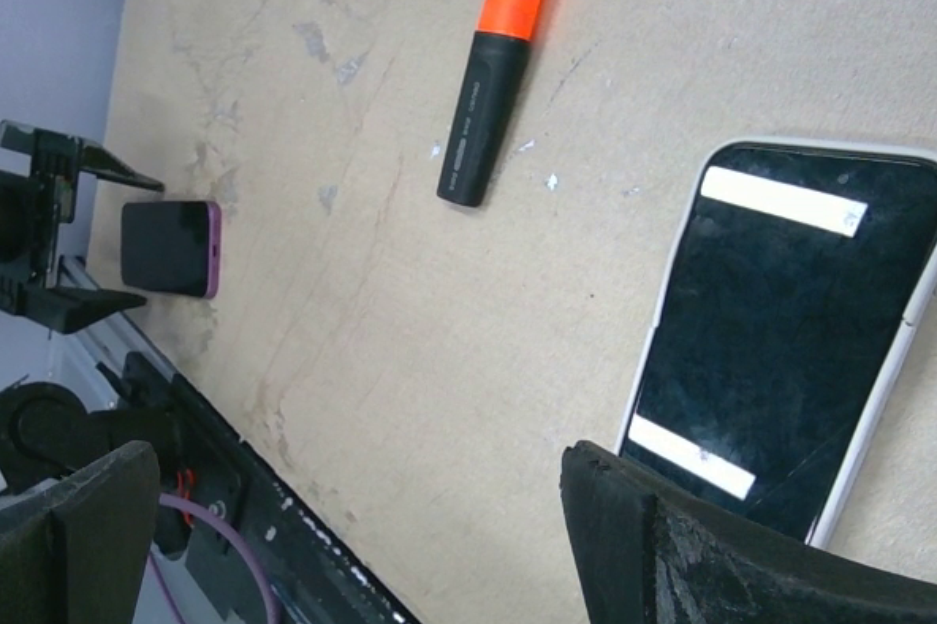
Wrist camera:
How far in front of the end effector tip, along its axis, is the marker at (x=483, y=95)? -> 8.0 inches
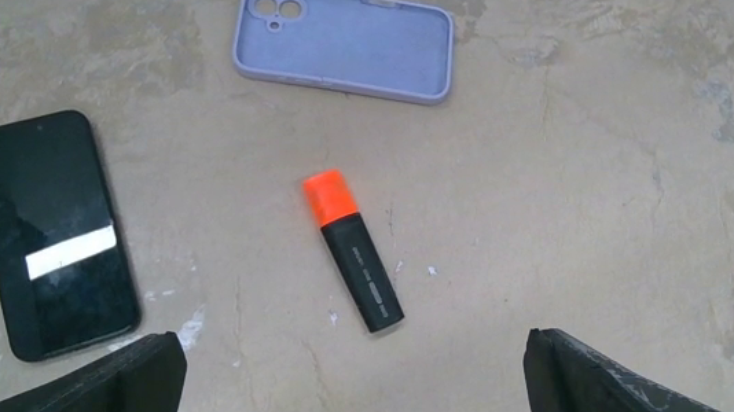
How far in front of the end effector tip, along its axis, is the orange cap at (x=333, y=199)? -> 7.4 inches
